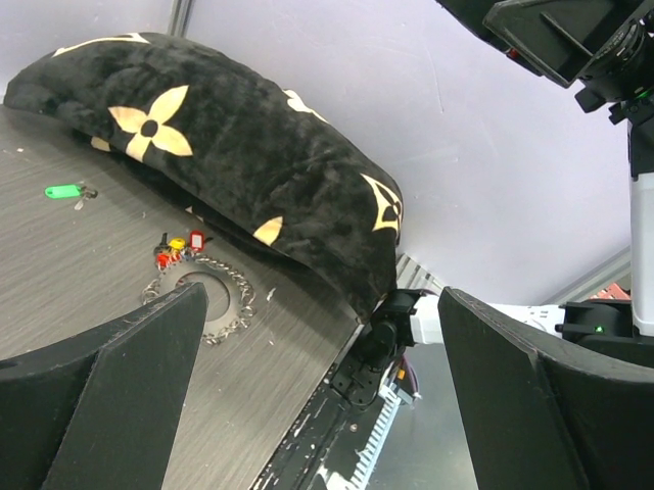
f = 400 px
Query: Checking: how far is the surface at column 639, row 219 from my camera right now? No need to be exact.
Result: The depth is 0.39 meters.
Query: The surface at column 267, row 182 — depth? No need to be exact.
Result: Close to 0.61 meters.
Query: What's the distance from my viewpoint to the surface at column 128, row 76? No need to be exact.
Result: I'd say 0.60 meters.
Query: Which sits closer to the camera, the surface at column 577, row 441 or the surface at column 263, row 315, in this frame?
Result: That would be the surface at column 577, row 441.
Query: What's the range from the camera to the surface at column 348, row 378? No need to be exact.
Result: The surface at column 348, row 378 sits about 0.64 meters away.
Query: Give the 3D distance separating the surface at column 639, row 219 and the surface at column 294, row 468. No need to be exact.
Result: That's roughly 0.49 meters.
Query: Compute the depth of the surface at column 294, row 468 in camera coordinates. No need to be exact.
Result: 0.52 meters or so.
